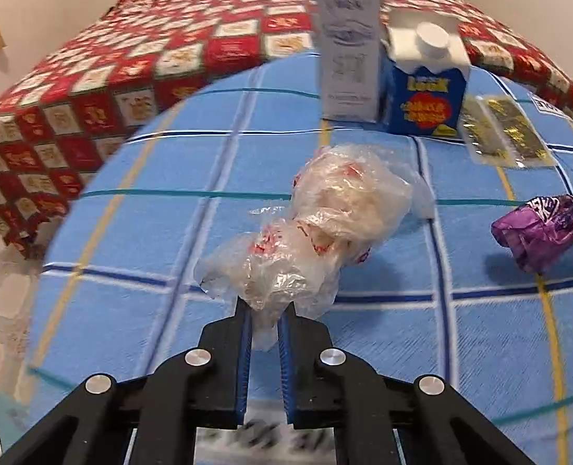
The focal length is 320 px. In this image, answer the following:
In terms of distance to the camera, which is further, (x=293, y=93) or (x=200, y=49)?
(x=200, y=49)

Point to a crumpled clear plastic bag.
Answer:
(316, 228)

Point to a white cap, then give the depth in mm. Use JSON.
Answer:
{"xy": [433, 38], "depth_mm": 205}

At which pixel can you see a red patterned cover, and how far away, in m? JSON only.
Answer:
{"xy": [159, 46], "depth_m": 0.540}

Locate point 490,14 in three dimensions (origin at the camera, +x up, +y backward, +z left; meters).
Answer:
(1.472, -1.505, -1.464)

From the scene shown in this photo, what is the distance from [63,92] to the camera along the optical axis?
49.4 cm

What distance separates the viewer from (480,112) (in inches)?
11.13

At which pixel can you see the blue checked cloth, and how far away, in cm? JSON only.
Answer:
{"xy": [419, 342], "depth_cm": 15.8}

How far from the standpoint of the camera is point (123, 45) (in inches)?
23.96

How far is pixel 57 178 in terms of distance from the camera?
2.216ft

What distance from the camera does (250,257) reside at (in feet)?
0.354

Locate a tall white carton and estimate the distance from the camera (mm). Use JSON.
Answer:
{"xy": [349, 57], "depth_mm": 240}

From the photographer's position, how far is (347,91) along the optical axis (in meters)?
0.266

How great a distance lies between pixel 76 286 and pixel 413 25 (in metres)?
0.331

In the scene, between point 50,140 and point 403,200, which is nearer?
point 403,200

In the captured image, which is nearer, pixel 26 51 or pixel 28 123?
pixel 28 123

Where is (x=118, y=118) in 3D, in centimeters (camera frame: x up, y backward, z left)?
(22.5, -54.8, 33.4)

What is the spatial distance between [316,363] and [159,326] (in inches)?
4.94

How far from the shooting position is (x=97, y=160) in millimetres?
633

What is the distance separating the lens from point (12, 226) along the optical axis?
2.598ft

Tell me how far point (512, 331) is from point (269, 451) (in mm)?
152

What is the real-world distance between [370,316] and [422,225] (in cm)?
7.7
